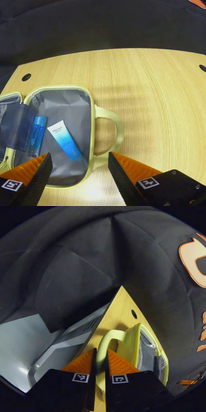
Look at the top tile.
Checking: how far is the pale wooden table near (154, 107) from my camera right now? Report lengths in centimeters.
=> 34.4 cm
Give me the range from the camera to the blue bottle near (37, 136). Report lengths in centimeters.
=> 29.8 cm
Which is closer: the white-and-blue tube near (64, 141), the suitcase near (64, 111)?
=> the white-and-blue tube
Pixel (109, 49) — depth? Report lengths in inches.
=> 21.0 in
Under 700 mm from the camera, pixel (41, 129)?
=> yes
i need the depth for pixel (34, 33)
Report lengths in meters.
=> 0.348 m
